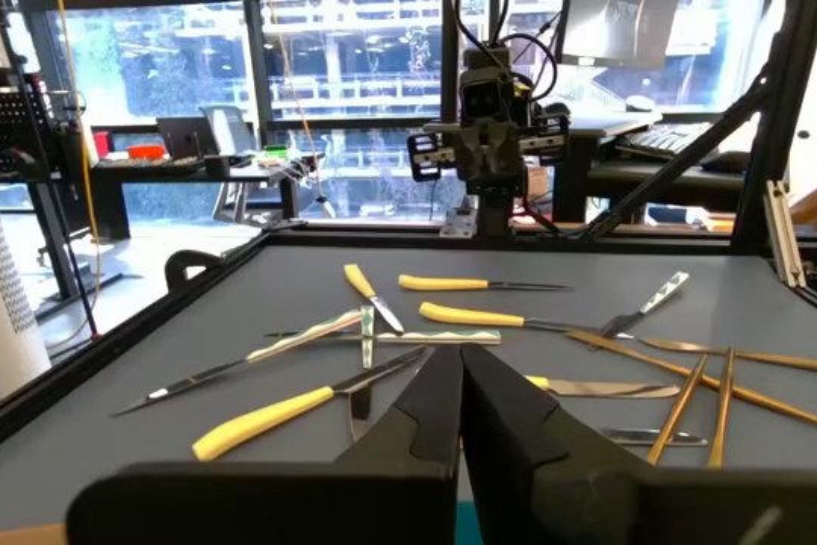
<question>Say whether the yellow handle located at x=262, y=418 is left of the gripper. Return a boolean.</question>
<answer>true</answer>
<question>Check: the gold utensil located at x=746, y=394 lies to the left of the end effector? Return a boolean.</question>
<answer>false</answer>
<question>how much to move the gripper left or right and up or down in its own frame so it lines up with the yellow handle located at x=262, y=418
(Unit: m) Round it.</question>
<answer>left by 0.12 m / down by 0.16 m</answer>
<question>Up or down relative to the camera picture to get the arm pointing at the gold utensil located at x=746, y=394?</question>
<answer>down</answer>
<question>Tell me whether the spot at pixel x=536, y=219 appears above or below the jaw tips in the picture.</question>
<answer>above</answer>
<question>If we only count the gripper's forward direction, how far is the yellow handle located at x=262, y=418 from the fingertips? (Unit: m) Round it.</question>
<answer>0.20 m</answer>
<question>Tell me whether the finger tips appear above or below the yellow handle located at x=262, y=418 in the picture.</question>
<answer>above</answer>
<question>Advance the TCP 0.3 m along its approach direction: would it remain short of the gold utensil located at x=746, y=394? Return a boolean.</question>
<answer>false</answer>
